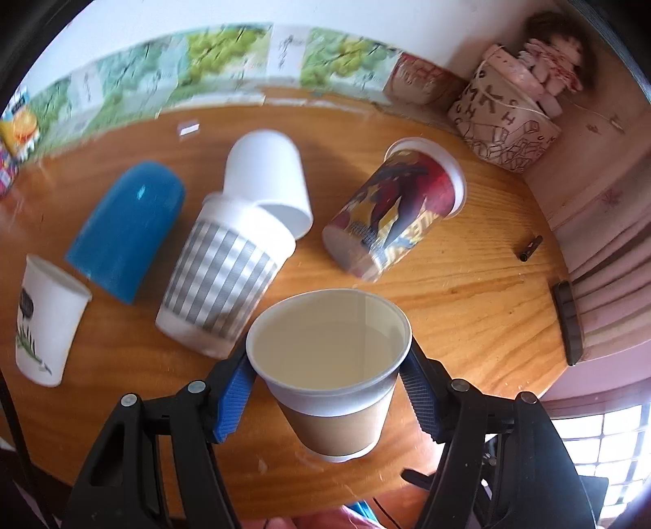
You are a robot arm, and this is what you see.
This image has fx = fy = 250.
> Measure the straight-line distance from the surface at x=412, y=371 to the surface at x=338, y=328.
Roughly 38 millimetres
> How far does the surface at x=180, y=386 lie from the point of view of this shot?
Roughly 143 millimetres
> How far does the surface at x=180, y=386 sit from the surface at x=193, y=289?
Roughly 84 millimetres
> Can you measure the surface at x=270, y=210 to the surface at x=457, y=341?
Roughly 200 millimetres
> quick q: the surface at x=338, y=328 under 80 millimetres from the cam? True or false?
False
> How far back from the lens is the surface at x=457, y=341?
Roughly 209 millimetres
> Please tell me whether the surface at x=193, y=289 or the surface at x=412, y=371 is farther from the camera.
The surface at x=193, y=289
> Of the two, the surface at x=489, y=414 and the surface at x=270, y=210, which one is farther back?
The surface at x=270, y=210
